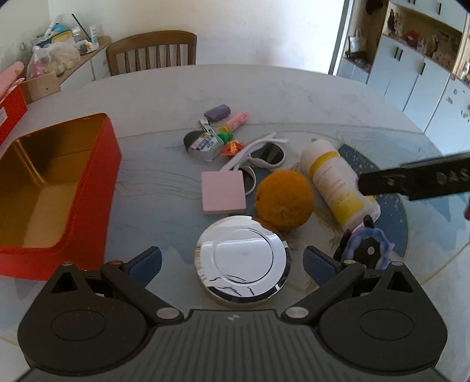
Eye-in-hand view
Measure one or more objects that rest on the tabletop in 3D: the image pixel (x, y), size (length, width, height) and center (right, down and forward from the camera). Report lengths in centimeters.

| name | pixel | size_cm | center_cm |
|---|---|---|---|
| orange fruit | [284, 200] | [4.6, 4.4, 4.8] | [4.1, 1.6, 19.3] |

